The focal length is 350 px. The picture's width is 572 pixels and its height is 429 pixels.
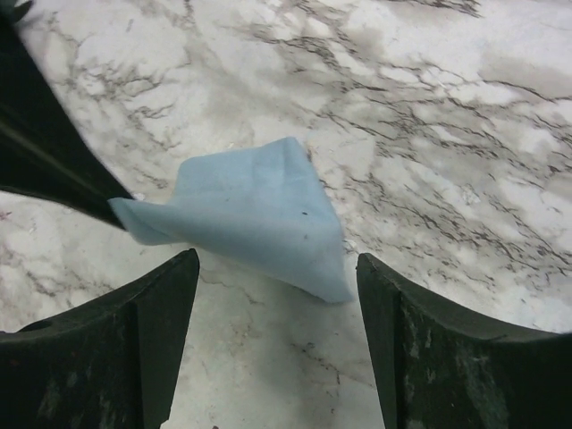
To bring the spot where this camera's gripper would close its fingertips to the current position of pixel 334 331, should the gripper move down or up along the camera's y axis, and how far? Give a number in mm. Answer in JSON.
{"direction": "down", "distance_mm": 40}

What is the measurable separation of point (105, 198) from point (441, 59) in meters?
0.200

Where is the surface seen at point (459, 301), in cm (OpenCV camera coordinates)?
(8.4, 4.2, 17.2)

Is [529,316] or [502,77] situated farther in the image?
[502,77]

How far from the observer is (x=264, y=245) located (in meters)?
0.147

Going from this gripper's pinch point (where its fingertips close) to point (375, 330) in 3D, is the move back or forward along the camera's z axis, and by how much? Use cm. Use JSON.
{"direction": "back", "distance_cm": 3.2}

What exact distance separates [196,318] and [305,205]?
0.090 metres

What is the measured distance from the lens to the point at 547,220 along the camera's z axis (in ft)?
0.567

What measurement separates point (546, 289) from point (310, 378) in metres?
0.122

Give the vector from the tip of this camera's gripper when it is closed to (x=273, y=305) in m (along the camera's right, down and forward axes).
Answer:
(-0.002, 0.029, 0.043)

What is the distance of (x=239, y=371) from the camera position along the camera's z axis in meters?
0.186

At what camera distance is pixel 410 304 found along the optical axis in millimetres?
89

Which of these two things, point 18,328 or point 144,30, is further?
point 144,30

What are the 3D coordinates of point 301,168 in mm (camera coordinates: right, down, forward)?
(8, -28, 206)

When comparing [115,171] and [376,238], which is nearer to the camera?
[376,238]

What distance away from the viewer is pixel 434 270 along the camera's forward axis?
17.8cm

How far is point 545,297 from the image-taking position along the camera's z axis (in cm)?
16.4

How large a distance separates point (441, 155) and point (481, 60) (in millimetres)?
65

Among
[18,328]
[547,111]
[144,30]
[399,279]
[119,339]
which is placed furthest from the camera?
[144,30]

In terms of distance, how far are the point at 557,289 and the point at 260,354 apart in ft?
0.489

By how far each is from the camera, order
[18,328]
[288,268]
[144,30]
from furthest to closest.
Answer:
[144,30], [18,328], [288,268]

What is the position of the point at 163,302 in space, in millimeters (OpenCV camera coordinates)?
(-40, 27, 111)

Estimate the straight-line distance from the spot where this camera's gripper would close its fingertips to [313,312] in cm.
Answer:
5.2

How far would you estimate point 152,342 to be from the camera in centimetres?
10.2

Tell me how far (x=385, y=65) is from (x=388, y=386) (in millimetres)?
187

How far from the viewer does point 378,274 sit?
0.114 meters

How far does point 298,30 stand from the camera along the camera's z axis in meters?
0.240
